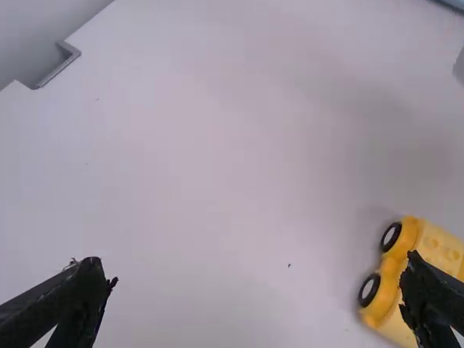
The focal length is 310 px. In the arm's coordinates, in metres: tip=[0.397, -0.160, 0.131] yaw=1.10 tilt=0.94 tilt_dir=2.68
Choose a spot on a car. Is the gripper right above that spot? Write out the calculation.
Car: pixel (439, 243)
Where the gripper would land: (253, 304)
Error right in the image ≈ 0.141 m
Error up in the image ≈ 0.039 m
Image right, in the arm's axes = (cos(yaw), sin(yaw)) = (cos(1.10), sin(1.10)) = (0.454, 0.891)
Image up, in the arm's axes = (-sin(yaw), cos(yaw)) = (-0.891, 0.454)
Move = error right × image right + error up × image up = 0.141 × (0.454, 0.891) + 0.039 × (-0.891, 0.454) = (0.029, 0.143) m
Target = tip + move = (0.397, -0.160) + (0.029, 0.143) = (0.426, -0.017) m
Distance to move = √(0.029² + 0.143²) = 0.146 m
Lined up (within 0.02 m)? 0.146 ≥ 0.02, so no
